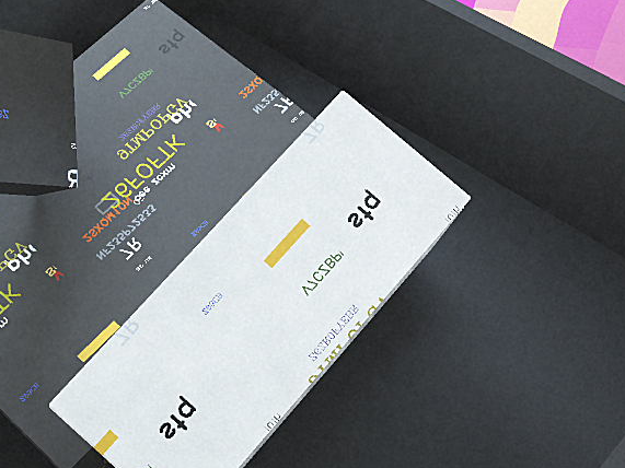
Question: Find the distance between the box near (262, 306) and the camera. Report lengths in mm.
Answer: Approximately 373 mm

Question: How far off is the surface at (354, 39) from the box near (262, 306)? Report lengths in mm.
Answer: Approximately 221 mm

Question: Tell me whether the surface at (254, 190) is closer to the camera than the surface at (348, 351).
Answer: Yes

